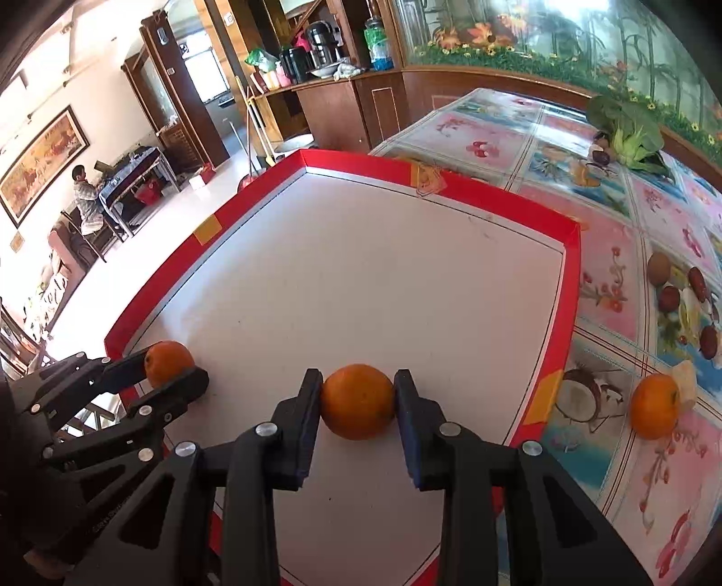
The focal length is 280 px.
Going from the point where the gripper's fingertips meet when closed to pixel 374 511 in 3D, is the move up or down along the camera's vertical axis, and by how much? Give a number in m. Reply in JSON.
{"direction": "down", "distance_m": 0.051}

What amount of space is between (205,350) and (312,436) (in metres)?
0.110

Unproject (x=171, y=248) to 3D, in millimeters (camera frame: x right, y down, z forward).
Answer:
(-1477, -446, 1816)

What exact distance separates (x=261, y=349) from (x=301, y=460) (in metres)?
0.092

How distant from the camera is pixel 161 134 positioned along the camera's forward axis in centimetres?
271.2

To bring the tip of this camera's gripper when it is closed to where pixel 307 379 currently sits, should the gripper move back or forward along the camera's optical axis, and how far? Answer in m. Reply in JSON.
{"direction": "back", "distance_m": 0.024}

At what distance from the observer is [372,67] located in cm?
96.8

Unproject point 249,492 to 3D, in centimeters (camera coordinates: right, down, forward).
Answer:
(-2.6, 4.4, 5.1)

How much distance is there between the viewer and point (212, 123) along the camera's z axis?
8.007ft

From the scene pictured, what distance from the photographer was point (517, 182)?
208mm

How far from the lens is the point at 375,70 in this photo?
95.4 cm

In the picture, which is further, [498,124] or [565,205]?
[498,124]

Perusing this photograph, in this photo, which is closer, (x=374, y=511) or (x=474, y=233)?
(x=374, y=511)

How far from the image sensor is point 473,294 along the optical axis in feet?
0.482

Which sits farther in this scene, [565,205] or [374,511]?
[565,205]

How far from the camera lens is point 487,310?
0.458 feet

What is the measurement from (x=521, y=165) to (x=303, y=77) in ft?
4.700

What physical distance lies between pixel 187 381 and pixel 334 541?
105 mm

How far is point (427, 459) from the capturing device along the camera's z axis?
2.72 inches

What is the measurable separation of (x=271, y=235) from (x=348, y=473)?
0.175 m

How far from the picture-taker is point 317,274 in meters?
0.175

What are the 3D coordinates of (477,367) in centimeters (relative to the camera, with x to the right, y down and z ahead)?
(5.8, 3.0, 12.4)

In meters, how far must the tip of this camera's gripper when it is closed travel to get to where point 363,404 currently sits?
0.032

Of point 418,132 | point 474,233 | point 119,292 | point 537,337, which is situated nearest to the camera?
point 537,337

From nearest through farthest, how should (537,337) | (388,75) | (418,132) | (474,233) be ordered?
(537,337) < (474,233) < (418,132) < (388,75)

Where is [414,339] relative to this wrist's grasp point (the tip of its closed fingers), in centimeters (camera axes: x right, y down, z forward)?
(2.7, -1.9, 0.9)

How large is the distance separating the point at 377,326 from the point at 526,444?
96 millimetres
